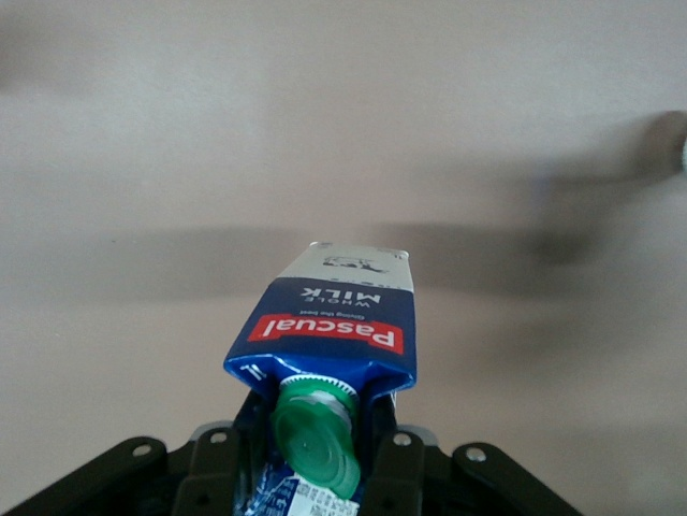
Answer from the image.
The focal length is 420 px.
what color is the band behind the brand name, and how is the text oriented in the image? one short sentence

The band is red and its white text appears upside down.

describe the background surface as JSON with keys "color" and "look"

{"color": "beige-grey", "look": "plain with soft shadows"}

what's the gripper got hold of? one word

carton

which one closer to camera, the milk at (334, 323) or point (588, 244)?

milk at (334, 323)

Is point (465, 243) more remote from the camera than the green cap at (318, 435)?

yes

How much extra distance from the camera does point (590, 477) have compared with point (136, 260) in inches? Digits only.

4.2

